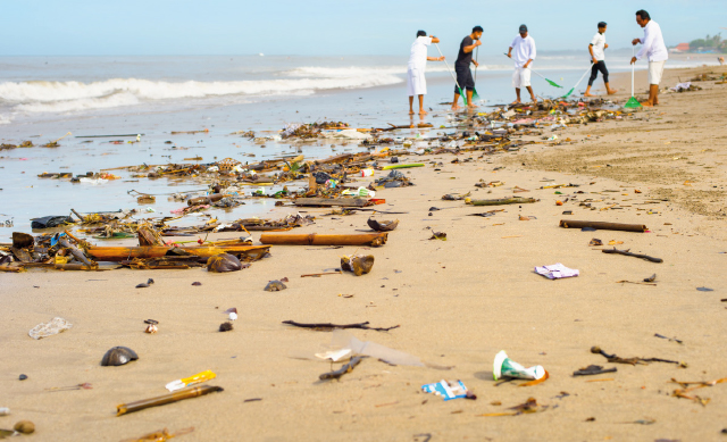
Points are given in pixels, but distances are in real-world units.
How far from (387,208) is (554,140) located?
4.61 meters

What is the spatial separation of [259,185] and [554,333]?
5069mm

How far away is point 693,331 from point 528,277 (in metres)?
1.00

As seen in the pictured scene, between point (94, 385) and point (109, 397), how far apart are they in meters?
0.15

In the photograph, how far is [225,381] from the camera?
7.71 ft

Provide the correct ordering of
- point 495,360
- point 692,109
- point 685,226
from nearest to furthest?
1. point 495,360
2. point 685,226
3. point 692,109

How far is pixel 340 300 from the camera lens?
320 centimetres

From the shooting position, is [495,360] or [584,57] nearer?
[495,360]

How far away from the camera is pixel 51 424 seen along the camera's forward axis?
2.11 m

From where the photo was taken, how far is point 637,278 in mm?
3211

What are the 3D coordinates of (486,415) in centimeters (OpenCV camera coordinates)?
(44, 69, 196)

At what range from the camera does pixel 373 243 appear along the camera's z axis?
13.8ft

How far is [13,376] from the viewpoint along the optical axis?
251cm

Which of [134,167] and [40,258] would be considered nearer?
[40,258]

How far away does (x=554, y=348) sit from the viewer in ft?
8.03

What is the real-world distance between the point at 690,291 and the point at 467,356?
1438 millimetres

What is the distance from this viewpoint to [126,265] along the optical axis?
4094 millimetres

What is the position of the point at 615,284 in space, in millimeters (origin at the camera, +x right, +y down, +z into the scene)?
(1436, 363, 3150)

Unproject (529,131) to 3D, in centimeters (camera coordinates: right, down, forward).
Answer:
(308, -166, 1023)

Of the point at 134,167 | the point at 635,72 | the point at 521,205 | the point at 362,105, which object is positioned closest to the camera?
the point at 521,205

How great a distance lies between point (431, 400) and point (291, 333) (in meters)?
0.95

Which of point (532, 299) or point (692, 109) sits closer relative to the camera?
point (532, 299)

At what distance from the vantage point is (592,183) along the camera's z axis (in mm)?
5738
